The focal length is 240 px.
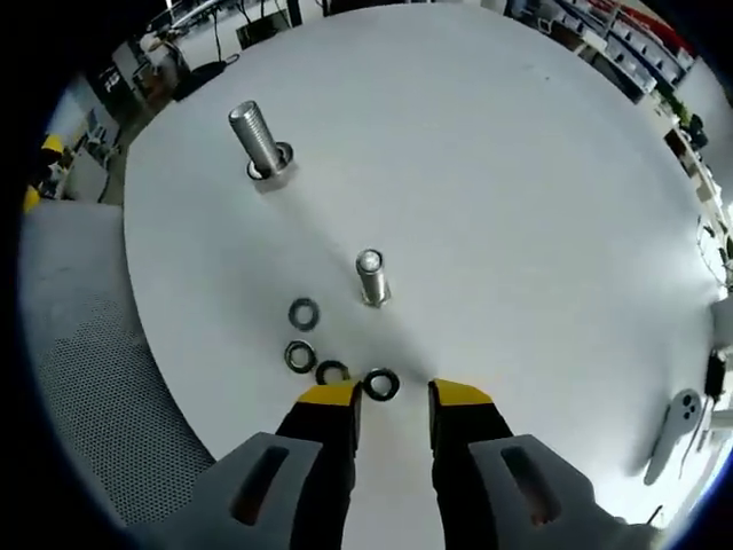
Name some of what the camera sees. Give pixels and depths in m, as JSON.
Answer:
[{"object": "round white counter", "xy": [515, 172], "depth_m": 0.162}]

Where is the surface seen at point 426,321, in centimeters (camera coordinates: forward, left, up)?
(13.3, -2.4, -2.5)

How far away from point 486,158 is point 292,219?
15.2 cm

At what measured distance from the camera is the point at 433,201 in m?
0.152

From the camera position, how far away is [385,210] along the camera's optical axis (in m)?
0.150

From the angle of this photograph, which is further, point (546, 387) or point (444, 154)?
point (444, 154)

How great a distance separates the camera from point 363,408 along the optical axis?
120mm

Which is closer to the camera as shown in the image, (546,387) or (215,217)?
(546,387)

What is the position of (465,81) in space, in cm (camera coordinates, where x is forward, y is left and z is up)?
(19.8, -9.2, 22.0)

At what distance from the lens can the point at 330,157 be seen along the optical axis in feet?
0.532

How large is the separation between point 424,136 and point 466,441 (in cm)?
19.6

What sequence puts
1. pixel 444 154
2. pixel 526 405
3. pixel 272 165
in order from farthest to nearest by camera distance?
pixel 444 154, pixel 272 165, pixel 526 405

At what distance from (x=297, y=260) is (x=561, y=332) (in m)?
0.181

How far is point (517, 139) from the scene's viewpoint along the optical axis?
174 mm

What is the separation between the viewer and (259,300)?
0.135 meters

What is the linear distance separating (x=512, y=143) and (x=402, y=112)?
4.00 inches

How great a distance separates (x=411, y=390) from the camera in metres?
0.123

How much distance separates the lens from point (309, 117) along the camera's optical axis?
176 millimetres
